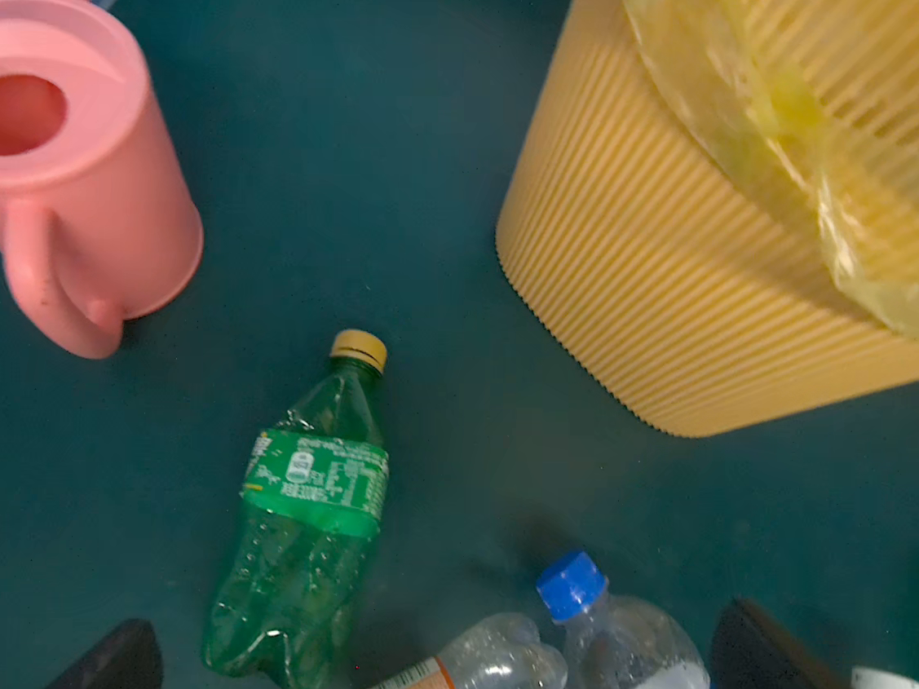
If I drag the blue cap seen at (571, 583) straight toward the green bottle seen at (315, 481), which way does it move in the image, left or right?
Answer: left
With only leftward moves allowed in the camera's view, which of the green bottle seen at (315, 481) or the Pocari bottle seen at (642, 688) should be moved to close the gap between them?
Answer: the Pocari bottle
